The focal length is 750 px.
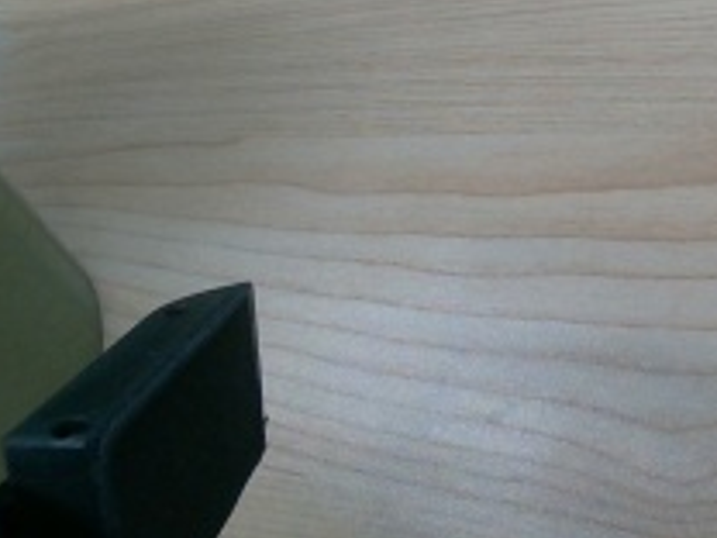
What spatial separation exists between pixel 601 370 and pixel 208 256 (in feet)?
0.32

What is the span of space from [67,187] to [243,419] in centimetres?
15.3

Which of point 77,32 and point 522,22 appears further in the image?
point 77,32

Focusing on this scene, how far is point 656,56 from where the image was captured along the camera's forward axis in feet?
0.54

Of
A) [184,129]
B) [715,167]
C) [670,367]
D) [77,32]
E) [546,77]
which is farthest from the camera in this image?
[77,32]

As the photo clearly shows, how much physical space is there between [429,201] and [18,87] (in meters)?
0.18

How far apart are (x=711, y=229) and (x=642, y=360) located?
31mm

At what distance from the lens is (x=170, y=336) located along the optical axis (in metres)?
0.09

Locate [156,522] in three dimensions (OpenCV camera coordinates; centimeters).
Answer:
(-1.9, 2.5, 7.6)

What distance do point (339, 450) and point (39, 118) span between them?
18.0 centimetres

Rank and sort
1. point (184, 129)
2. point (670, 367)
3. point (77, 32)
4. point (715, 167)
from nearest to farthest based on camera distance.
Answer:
point (670, 367) → point (715, 167) → point (184, 129) → point (77, 32)

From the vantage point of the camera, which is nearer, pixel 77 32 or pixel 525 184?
pixel 525 184

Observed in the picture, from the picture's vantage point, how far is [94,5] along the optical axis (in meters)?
0.31

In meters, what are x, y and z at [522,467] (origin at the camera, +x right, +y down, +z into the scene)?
(0.027, 0.032, 0.118)

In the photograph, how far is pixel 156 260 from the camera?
190mm

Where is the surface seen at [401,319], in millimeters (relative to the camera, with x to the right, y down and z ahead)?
(9, 10, 148)

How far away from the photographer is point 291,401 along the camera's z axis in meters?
0.15

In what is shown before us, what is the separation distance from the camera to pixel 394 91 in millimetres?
196

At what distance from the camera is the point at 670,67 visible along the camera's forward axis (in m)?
0.16

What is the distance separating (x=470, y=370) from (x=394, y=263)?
3.4 cm

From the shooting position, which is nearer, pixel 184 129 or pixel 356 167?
pixel 356 167

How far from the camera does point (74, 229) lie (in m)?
0.21

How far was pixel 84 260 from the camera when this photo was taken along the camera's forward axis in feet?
0.66
